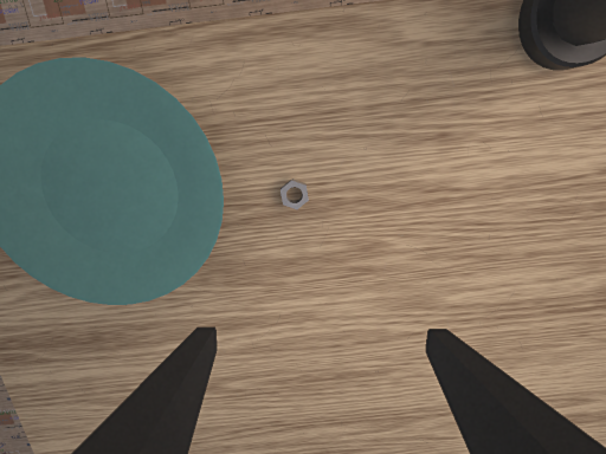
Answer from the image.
(1) Distance, the nut at pixel (292,202) to the plate at pixel (104,182)? Report lengths in centimetres. Format: JSON
Solution: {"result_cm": 18.7}
(2) hey which is further back, point (507,135) or point (317,428)
Format: JSON
Solution: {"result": "point (317,428)"}
(3) Guess how far the plate at pixel (104,182) is from the lens. Report lengths in centimetres. Format: JSON
Solution: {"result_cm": 33.6}
(4) Tell me the distance between the camera and the nut at pixel (292,202). Report lengths in centimetres. Format: JSON
Solution: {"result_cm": 33.6}
(5) Please tell me the depth of point (461,285) as seen from the camera. Report lengths in centimetres. Format: JSON
Solution: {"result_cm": 37.6}
